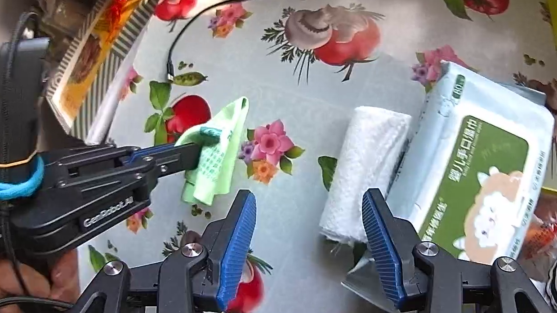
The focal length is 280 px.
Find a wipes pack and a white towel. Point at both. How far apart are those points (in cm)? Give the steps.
Wipes pack: at (470, 175), depth ≈ 13.0 cm
White towel: at (375, 134), depth ≈ 19.4 cm
Gap across the image ≈ 4.5 cm
Depth gap = 19.4 − 13.0 = 6.4 cm
Straight-line distance = √(gap across the image² + depth gap²) = √(4.5² + 6.4²) = 7.8 cm
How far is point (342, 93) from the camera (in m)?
0.238
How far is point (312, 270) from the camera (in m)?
0.199
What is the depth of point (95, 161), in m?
0.155
